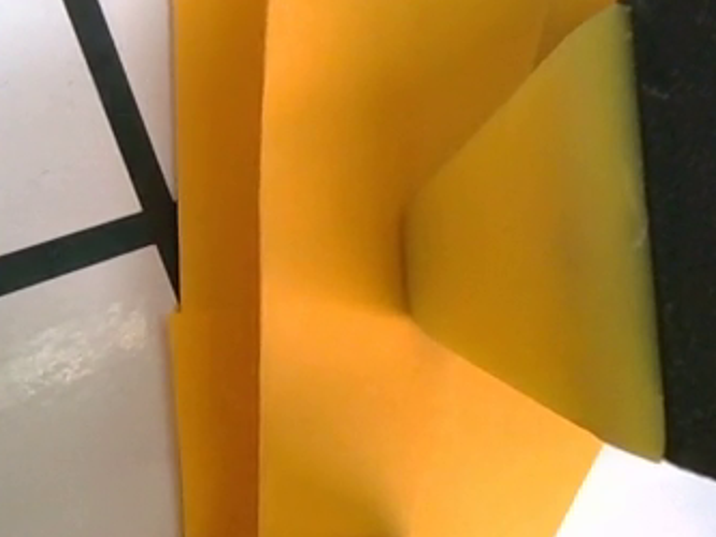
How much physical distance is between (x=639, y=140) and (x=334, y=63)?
0.042 meters

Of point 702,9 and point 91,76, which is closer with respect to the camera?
point 702,9

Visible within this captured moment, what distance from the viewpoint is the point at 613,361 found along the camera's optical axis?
0.214 feet

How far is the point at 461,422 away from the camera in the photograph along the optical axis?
0.113m

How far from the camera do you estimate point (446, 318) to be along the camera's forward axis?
0.292 ft

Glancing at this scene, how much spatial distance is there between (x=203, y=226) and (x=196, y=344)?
0.56 inches

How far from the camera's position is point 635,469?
13.9cm

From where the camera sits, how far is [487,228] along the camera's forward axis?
79 millimetres

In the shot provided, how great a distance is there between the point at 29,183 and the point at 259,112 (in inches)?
1.16

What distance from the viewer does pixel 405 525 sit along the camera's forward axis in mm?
108

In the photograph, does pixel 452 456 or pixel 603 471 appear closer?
pixel 452 456

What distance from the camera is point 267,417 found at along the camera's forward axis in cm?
9.5

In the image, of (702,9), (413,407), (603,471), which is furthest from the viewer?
(603,471)

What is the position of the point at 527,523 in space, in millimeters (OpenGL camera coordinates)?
(25, -37, -123)

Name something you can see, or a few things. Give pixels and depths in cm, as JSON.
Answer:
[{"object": "paper", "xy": [377, 151], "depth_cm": 10.1}]

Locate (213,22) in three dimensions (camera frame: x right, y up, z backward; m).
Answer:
(-0.018, 0.030, -0.107)

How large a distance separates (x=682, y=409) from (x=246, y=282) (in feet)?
0.190

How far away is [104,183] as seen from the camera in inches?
3.87
